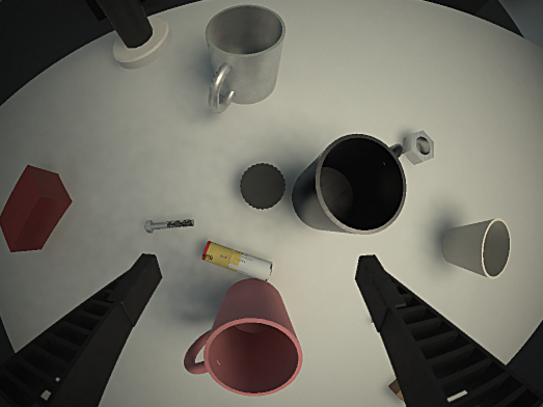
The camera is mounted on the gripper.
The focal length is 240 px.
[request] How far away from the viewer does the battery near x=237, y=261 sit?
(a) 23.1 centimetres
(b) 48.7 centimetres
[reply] a
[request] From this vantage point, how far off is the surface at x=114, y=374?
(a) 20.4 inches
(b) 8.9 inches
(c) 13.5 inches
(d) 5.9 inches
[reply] b
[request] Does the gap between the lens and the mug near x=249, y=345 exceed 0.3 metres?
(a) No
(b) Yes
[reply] a
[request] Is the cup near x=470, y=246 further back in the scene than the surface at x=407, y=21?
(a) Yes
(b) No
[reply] b
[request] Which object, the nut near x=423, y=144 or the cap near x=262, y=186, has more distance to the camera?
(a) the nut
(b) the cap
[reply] a
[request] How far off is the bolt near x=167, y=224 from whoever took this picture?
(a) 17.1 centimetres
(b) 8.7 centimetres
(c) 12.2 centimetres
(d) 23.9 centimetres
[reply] d
